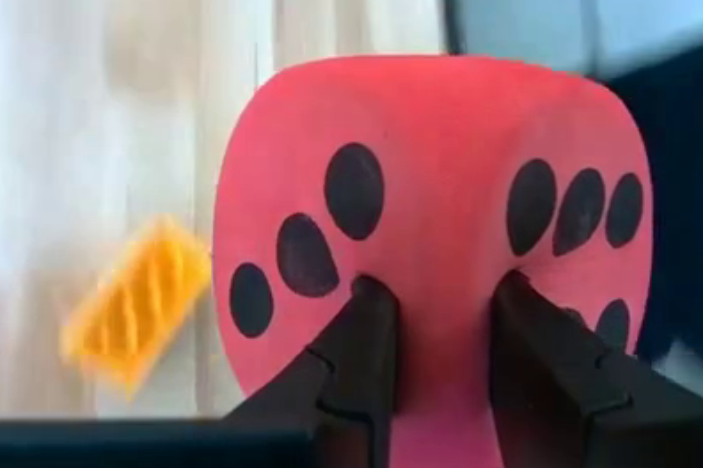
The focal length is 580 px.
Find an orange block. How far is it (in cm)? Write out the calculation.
Location: (119, 330)
Opposite edges: (91, 371), (185, 233)
Span in the image = √((185 - 91)² + (371 - 233)²) = 167 px
Physical span ≈ 6.6 cm
Distance from the camera = focal length · physical span / span in the image = 580 · 6.6 / 167 = 22.9 cm
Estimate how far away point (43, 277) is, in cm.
23.6
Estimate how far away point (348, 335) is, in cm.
7.8
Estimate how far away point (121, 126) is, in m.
0.266
